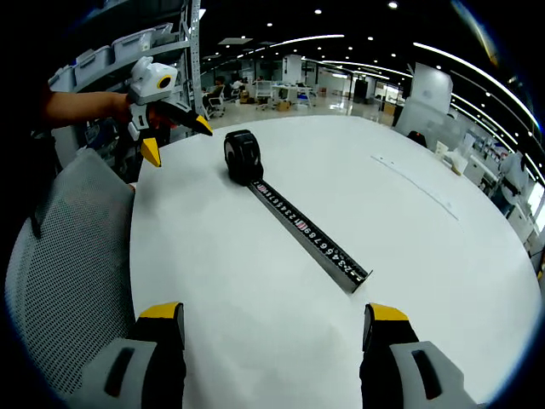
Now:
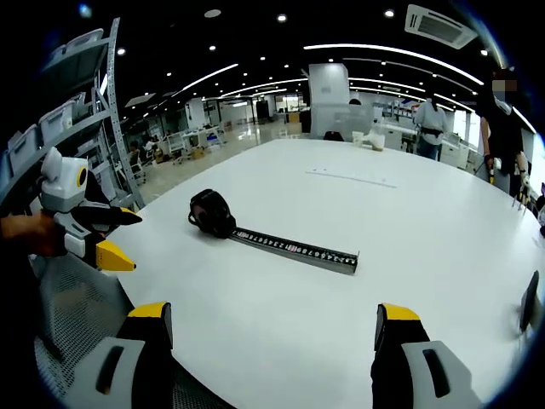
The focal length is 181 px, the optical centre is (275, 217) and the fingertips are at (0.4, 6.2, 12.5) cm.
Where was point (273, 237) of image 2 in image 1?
[290, 204]
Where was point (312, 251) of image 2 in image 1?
[321, 240]
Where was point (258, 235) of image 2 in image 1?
[276, 195]
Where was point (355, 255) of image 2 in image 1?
[366, 272]
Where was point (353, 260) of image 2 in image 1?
[360, 277]
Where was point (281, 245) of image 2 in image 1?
[292, 217]
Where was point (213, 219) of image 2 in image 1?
[237, 162]
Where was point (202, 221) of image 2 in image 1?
[229, 160]
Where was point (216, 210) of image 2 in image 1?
[243, 153]
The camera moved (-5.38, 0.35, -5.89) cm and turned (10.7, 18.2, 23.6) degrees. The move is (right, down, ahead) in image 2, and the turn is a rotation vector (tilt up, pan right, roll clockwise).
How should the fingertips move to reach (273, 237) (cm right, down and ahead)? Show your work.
Same point in image 1: (290, 204)
Lens distortion: small
Corrected for the turn = (290, 204) rotated by (-10.7, -18.2, -23.6) degrees = (233, 244)
Parallax in x = 233 - 273 = -40 px
Pixels from centre = 233 - 275 = -42 px
Depth = (focal length · move right - pixels from centre · move ahead) / parallax = (181 · (-5.38) - (-42) · (-5.89)) / (-40) = (-973.78 - 247.38) / (-40) = -1221.16 / (-40) = 30.5 cm
Right of the camera = (x - centre x) · depth / focal length = (273 - 275) · 30.5 / 181 = -0.3 cm
Down from the camera = (y - centre y) · depth / focal length = (237 - 217) · 30.5 / 181 = 3.4 cm
Offset = (right, down, depth) - fingertips = (-0.3, 3.4, 30.5) - (0.4, 6.2, 12.5) = (-0.7, -2.8, 18.0) cm
Between the fingers? no
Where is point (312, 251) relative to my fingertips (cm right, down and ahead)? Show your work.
Same point in image 1: (321, 240)
Lens distortion: small
Corrected for the turn = (321, 240) rotated by (-10.7, -18.2, -23.6) degrees = (277, 264)
Parallax in x = 277 - 312 = -35 px
Pixels from centre = 277 - 275 = 2 px
Depth = (focal length · move right - pixels from centre · move ahead) / parallax = (181 · (-5.38) - 2 · (-5.89)) / (-35) = (-973.78 - (-11.78)) / (-35) = -962 / (-35) = 27.5 cm
Right of the camera ≈ 5.9 cm
Down from the camera ≈ 5.3 cm
Offset = (right, down, depth) - fingertips = (5.9, 5.3, 27.5) - (0.4, 6.2, 12.5) = (5.5, -0.9, 15.0) cm
Between the fingers? no
